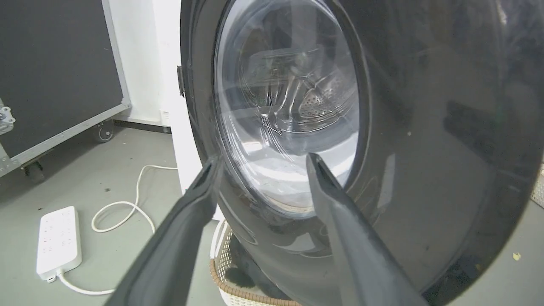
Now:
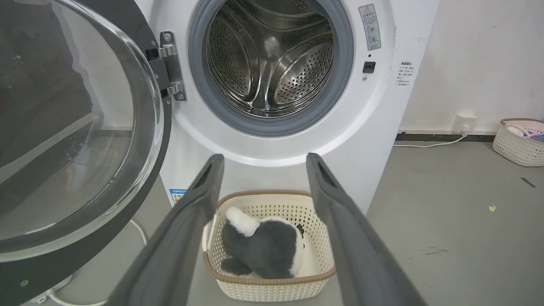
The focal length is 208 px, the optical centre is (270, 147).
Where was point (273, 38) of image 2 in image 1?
[303, 54]
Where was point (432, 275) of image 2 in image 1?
out of view
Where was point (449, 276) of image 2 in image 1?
out of view
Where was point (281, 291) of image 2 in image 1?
out of view
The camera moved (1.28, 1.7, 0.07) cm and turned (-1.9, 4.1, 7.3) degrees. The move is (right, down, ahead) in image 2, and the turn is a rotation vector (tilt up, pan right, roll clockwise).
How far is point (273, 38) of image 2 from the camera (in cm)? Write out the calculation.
Same point in image 1: (303, 54)
Lens distortion: small
With the camera's turn undone = (303, 54) rotated by (1.9, -4.1, -7.3) degrees = (276, 44)
Shift in y = 44 - 38 = 6 px, too small to triangulate
Depth: about 73.9 cm
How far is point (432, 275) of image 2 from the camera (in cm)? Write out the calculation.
Same point in image 1: out of view, so can't triangulate
Depth: about 52.9 cm
